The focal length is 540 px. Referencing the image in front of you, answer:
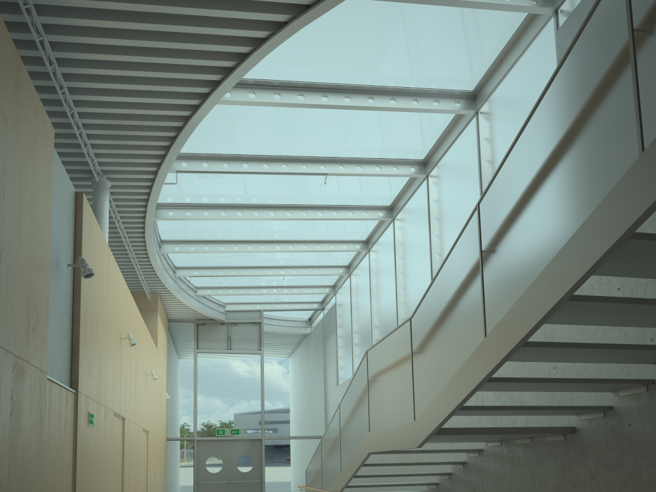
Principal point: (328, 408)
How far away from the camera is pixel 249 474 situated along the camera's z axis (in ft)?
53.3

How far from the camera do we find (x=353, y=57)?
628 centimetres

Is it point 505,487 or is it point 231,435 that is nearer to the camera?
point 505,487

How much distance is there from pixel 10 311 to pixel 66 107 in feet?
10.9

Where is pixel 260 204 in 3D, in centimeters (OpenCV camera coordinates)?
(-123, -373, 990)

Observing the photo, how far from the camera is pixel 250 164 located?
326 inches

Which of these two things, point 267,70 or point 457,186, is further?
point 457,186

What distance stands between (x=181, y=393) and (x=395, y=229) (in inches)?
333

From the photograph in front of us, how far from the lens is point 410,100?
7.04 meters

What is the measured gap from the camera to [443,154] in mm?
8250

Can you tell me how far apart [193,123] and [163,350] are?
29.5ft

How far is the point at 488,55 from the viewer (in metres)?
6.46

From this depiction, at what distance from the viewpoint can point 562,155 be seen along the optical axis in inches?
116

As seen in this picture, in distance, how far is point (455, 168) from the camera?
25.8 feet

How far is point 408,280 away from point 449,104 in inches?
123

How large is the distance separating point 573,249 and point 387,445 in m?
3.33

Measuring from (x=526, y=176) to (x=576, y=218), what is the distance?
62cm

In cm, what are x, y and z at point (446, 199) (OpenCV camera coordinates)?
(178, -314, 816)

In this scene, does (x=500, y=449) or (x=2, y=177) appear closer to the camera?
(x=2, y=177)

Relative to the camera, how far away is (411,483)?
829 centimetres

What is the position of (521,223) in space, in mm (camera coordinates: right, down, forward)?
(1189, -1139, 3349)

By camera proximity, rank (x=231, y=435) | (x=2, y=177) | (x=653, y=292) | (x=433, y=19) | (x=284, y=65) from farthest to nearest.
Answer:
(x=231, y=435) → (x=284, y=65) → (x=433, y=19) → (x=653, y=292) → (x=2, y=177)

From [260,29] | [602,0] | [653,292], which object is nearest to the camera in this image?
[602,0]
